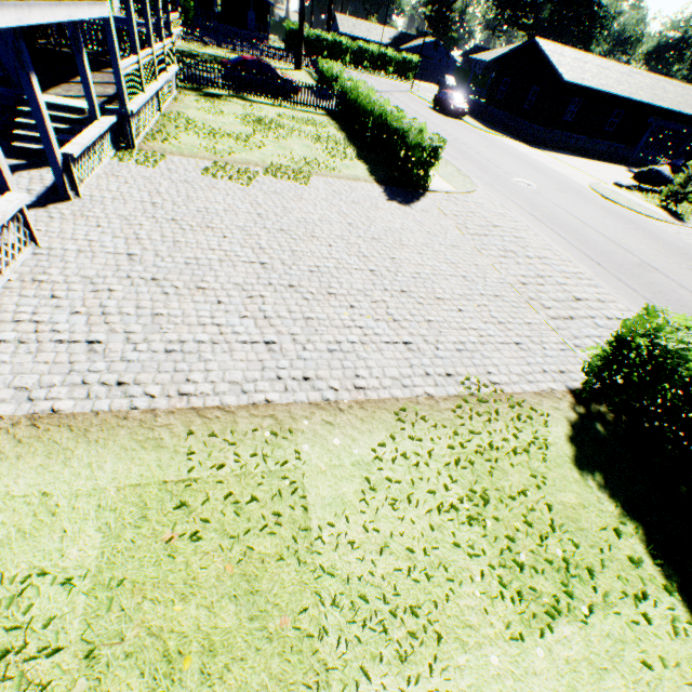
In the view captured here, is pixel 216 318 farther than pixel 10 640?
Yes

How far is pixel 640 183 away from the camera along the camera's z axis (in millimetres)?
24859

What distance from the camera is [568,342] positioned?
24.8 ft

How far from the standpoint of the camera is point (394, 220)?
10773mm

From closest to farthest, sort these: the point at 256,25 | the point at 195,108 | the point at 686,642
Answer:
the point at 686,642
the point at 195,108
the point at 256,25

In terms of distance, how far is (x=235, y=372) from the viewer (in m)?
5.13

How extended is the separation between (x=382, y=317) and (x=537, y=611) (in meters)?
4.85

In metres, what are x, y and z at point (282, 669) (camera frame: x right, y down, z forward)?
(-0.53, 2.72, 2.91)

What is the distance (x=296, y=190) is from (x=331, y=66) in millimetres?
22139

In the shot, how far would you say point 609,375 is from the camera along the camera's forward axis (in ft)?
19.3

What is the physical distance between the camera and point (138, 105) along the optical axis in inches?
419

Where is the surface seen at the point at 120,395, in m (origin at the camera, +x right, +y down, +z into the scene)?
(-2.92, 0.64, 4.49)

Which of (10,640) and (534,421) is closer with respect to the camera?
(10,640)

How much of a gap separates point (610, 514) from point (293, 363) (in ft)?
16.0

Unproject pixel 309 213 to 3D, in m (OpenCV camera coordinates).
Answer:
(-1.03, -3.78, 9.88)

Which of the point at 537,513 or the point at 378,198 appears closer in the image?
the point at 537,513

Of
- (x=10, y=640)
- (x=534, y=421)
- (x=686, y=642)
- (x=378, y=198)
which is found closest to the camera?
(x=10, y=640)

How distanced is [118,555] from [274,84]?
2381 centimetres

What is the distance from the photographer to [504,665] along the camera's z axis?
10.6 ft

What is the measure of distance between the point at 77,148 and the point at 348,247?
6.38m

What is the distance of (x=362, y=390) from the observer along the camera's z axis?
17.6 feet

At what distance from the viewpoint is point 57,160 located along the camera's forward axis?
7250mm

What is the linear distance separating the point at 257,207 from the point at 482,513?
8889mm
